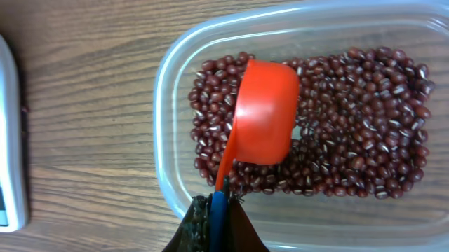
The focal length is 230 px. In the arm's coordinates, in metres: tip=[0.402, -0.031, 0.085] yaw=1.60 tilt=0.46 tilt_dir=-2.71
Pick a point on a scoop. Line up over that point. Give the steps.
Scoop: at (265, 112)
Going straight down, the gripper lands at: (239, 176)
Offset right in the image ≈ 0.016 m
Offset up in the image ≈ 0.041 m
Image right, in the arm's axes = (cos(yaw), sin(yaw)) = (cos(1.60), sin(1.60)) = (-0.029, 1.000)
Image up, in the arm's axes = (-sin(yaw), cos(yaw)) = (-1.000, -0.029)
Move = offset right · image right + offset up · image up = 0.016 · (-0.029, 1.000) + 0.041 · (-1.000, -0.029) = (-0.041, 0.015) m
Goal = tip + move = (0.402, -0.031) + (-0.041, 0.015) = (0.361, -0.016) m
Distance to move = √((-0.041)² + 0.015²) = 0.044 m
Lined up before the move (within 0.02 m)? 0.044 ≥ 0.02, so no
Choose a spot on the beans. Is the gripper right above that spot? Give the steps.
Beans: at (351, 140)
Going straight down, the gripper lands at: (239, 176)
Offset right in the image ≈ 0.070 m
Offset up in the image ≈ 0.025 m
Image right, in the arm's axes = (cos(yaw), sin(yaw)) = (cos(1.60), sin(1.60)) = (-0.029, 1.000)
Image up, in the arm's axes = (-sin(yaw), cos(yaw)) = (-1.000, -0.029)
Move = offset right · image right + offset up · image up = 0.070 · (-0.029, 1.000) + 0.025 · (-1.000, -0.029) = (-0.027, 0.069) m
Goal = tip + move = (0.402, -0.031) + (-0.027, 0.069) = (0.375, 0.038) m
Distance to move = √((-0.027)² + 0.069²) = 0.074 m
Lined up (within 0.02 m)? 0.074 ≥ 0.02, so no
